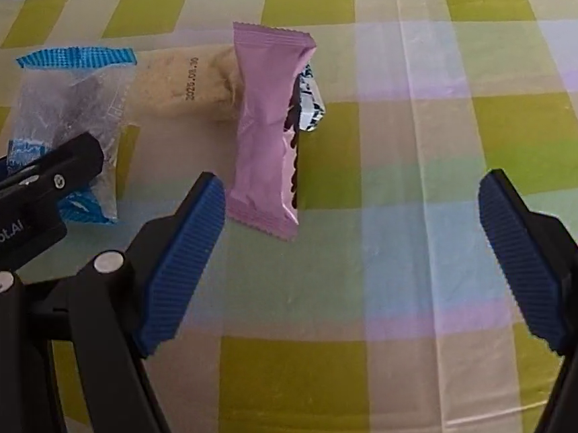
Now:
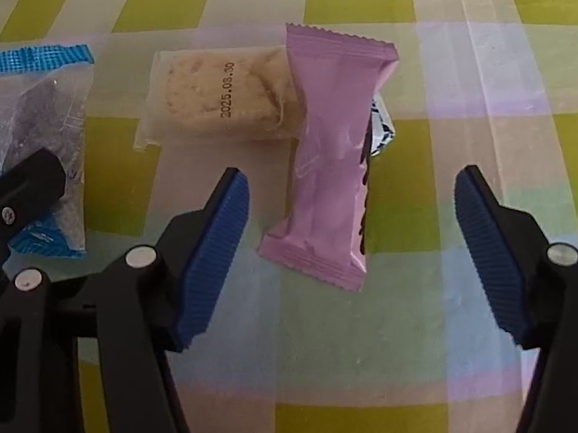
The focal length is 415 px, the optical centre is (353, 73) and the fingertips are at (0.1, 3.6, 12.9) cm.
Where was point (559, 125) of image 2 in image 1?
[477, 107]
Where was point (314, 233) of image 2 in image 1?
[252, 187]
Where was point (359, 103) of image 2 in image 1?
[284, 80]
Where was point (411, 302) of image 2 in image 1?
[336, 251]
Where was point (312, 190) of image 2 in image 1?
[249, 151]
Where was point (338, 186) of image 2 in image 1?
[269, 146]
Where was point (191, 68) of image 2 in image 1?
[164, 63]
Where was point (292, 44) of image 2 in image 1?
[237, 38]
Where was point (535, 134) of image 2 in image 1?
[453, 114]
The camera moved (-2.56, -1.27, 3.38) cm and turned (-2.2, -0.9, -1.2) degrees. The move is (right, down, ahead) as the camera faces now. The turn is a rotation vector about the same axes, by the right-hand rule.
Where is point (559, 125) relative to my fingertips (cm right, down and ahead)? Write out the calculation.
Same point in image 1: (477, 107)
Lens distortion: too large to triangulate
Estimated depth ≈ 16.6 cm
Right of the camera ≈ 9.1 cm
Down from the camera ≈ 2.3 cm
From the fingertips = (right, down, depth) - fingertips = (9.1, 2.3, 16.6) - (0.1, 3.6, 12.9) = (9.0, -1.3, 3.7) cm
Between the fingers? no
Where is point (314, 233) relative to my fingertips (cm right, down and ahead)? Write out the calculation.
Same point in image 1: (252, 187)
Lens distortion: small
With the camera's turn undone = (252, 187) rotated by (2.2, 0.9, 1.2) degrees = (258, 168)
Disparity in y = 168 - 233 = -65 px
Pixels from centre = 168 - 73 = 95 px
Depth = (focal length * move down - pixels from centre * move ahead) / disparity = (415 * (-1.27) - 95 * 3.38) / (-65) = (-527.05 - 321.1) / (-65) = -848.15 / (-65) = 13.0 cm
Right of the camera ≈ -1.3 cm
Down from the camera ≈ 5.3 cm
From the fingertips = (right, down, depth) - fingertips = (-1.3, 5.3, 13.0) - (0.1, 3.6, 12.9) = (-1.4, 1.7, 0.1) cm
Between the fingers? maybe
